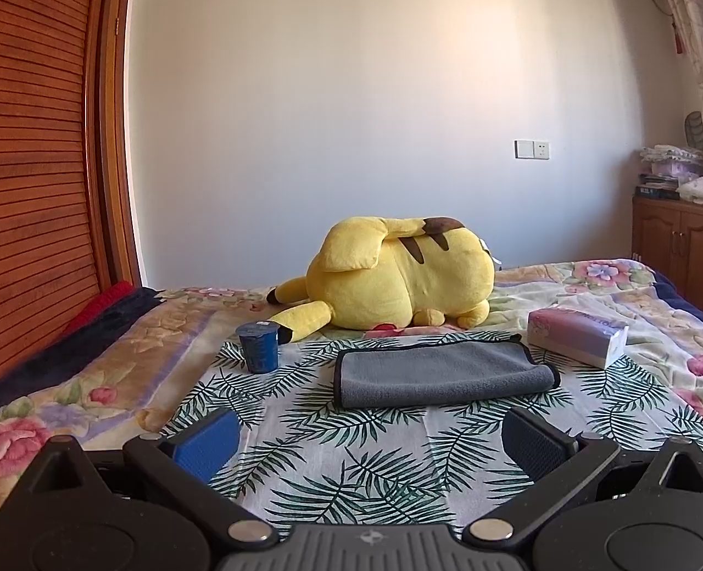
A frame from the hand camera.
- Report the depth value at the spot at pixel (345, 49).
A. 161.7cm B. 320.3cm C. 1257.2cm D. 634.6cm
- A. 161.7cm
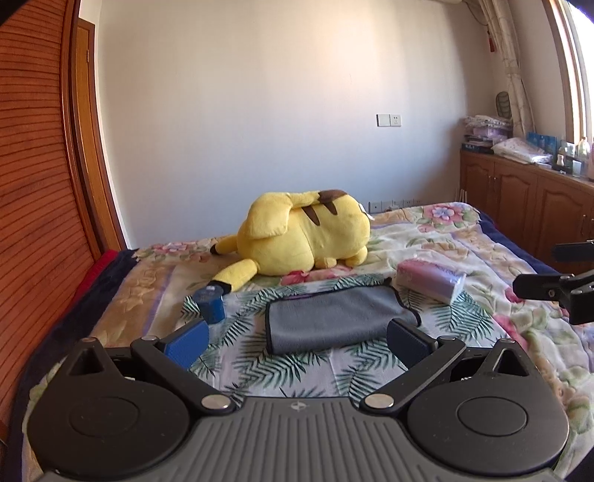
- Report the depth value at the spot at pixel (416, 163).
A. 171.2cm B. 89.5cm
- A. 171.2cm
